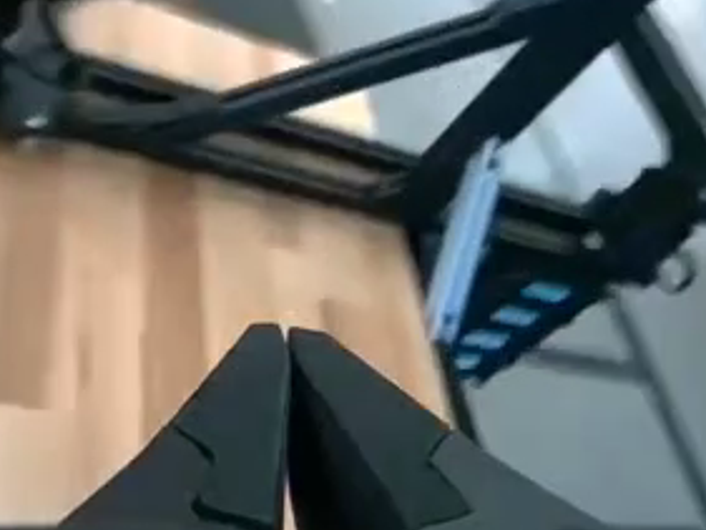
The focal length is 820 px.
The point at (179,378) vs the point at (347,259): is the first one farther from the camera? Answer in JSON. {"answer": false}
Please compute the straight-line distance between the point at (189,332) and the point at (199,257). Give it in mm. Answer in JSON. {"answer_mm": 61}
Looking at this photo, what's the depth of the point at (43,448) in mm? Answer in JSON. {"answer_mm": 410}
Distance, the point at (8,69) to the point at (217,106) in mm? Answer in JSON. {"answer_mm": 139}
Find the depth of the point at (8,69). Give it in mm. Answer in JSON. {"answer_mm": 493}
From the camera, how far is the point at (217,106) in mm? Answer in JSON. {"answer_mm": 543}
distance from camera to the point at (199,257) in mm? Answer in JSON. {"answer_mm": 541}
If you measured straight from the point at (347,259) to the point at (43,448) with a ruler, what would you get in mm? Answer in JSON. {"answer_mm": 281}
